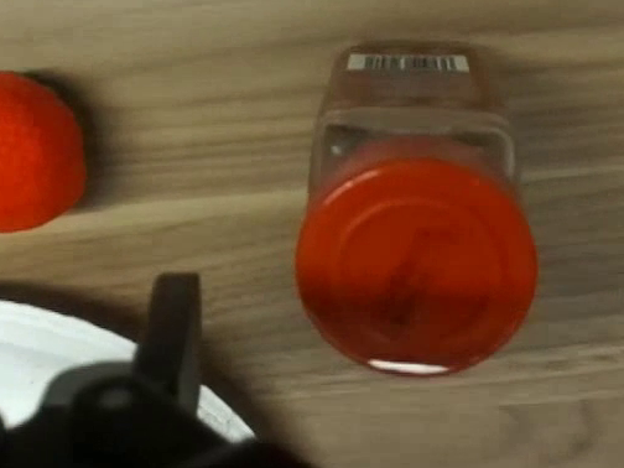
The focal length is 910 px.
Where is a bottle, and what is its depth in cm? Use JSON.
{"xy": [416, 245], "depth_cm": 16.0}
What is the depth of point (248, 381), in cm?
30.2
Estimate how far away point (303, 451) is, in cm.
30.9
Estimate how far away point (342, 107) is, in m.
0.20
